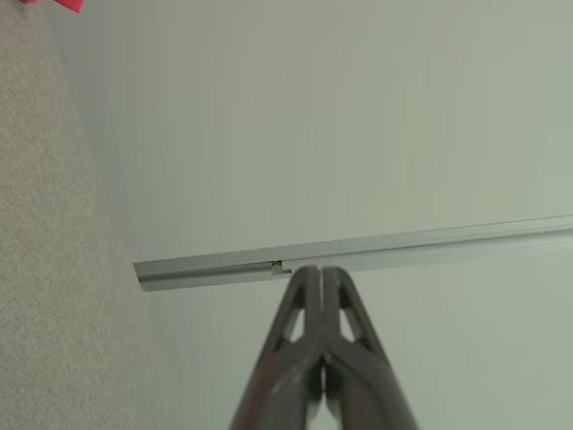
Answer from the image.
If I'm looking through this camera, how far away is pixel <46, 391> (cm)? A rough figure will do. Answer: 27
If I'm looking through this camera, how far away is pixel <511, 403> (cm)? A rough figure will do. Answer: 97
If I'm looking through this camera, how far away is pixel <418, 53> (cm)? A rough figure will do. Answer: 65
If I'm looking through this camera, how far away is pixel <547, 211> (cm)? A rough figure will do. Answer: 76
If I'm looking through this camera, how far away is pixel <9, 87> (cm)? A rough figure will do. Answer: 30
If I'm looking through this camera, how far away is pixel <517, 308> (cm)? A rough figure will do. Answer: 86
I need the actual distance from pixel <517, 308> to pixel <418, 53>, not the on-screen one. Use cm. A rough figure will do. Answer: 53
